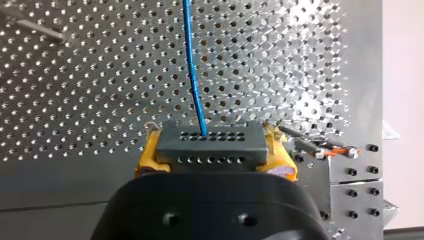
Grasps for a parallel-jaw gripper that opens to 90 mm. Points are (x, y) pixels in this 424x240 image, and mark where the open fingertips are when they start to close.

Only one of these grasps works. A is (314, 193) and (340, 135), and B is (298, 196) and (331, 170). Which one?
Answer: A

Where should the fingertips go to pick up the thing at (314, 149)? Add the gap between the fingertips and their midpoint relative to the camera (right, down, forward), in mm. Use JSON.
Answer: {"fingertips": [[302, 132], [348, 165]], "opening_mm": 75, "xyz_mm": [150, 34, 391]}

